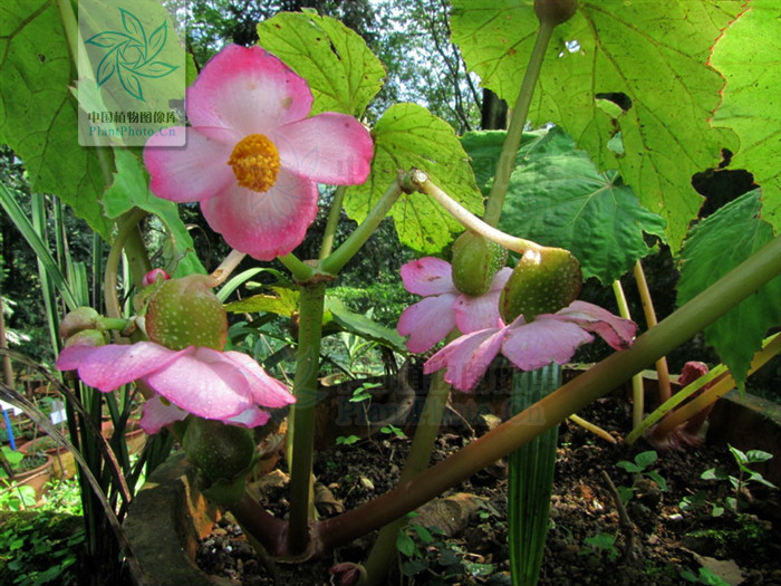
Q: Not the length, the width: how wide is the green grass blade at pixel (530, 480)?
A: 0.5 inches.
Q: Depth check: which is nearer the camera, the flower stalk at pixel (517, 126) or the green fruit capsule at pixel (540, 284)?
A: The green fruit capsule.
Q: How far should the jaws open to grab the green stem at pixel (304, 413)?
A: 0.2 inches.
Q: For my lab report, what is the width of the green fruit capsule at pixel (540, 284)?
A: 0.5 inches.
Q: What length does the large pink flower at pixel (182, 382) have?
A: 1.7 inches.
Q: What's the physical length of the green fruit capsule at pixel (540, 284)?
A: 0.8 inches.
Q: Next: overall length of the green stem at pixel (304, 413).
A: 2.8 inches.
